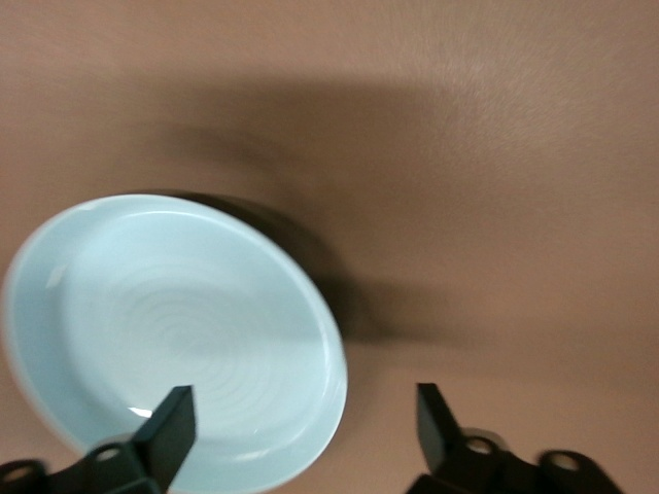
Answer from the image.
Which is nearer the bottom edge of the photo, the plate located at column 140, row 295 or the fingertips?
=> the fingertips
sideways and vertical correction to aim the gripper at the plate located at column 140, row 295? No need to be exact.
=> 93 mm left; 28 mm up
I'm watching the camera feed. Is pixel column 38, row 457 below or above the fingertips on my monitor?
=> below
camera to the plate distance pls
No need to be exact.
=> ~216 mm
